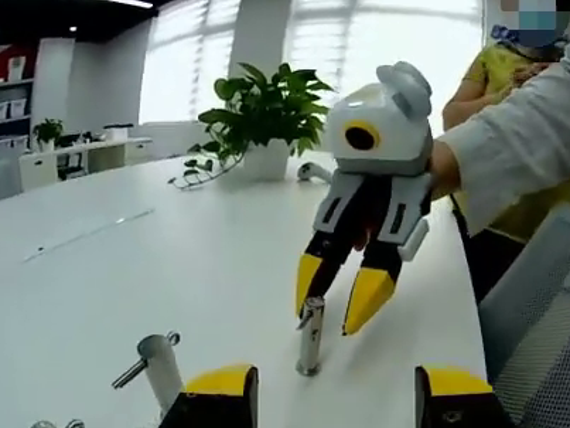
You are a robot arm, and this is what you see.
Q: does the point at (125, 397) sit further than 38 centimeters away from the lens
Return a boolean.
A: false
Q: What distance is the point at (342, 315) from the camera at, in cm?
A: 27.6 centimeters
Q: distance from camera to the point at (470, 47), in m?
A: 1.716 meters
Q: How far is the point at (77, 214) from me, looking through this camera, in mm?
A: 523 millimeters
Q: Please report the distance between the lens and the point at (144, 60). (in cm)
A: 350.6 centimeters
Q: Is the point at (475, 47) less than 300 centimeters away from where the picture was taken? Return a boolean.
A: true
